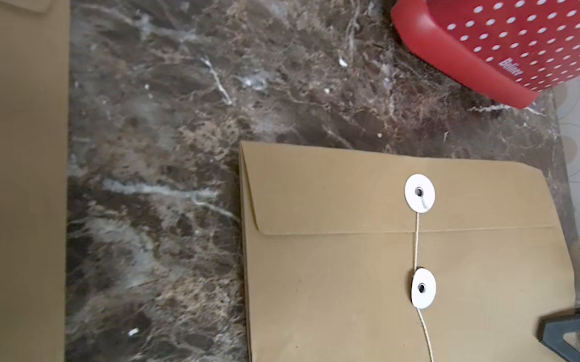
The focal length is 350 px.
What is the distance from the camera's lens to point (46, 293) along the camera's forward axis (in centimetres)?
14.2

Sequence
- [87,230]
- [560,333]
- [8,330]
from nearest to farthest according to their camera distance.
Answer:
[8,330], [87,230], [560,333]

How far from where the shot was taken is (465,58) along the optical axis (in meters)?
0.31

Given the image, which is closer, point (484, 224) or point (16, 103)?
point (16, 103)

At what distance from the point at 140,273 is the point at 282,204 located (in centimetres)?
7.2

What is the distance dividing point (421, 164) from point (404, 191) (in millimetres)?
25

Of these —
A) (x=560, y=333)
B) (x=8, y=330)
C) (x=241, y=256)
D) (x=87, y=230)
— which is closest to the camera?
(x=8, y=330)

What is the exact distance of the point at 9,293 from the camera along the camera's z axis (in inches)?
5.42

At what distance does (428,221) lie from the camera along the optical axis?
221mm

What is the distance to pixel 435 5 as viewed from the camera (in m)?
0.28

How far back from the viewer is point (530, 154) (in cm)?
46.1

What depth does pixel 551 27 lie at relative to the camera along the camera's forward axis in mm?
280

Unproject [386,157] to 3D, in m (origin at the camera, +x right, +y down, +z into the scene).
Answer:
(0.064, -0.014, 0.224)

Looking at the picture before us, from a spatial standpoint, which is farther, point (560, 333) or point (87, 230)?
point (560, 333)

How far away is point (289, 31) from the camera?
0.809 feet

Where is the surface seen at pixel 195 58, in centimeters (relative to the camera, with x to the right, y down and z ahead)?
(-4.6, -5.8, 20.3)

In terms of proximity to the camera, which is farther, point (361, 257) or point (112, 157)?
point (361, 257)

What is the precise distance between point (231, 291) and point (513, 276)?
200mm

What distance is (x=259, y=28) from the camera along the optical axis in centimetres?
23.2

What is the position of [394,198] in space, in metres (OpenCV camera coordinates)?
(0.067, 0.011, 0.218)

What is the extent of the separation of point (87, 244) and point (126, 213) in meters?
0.02

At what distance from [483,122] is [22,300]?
1.372 ft

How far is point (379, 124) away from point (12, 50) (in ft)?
0.68
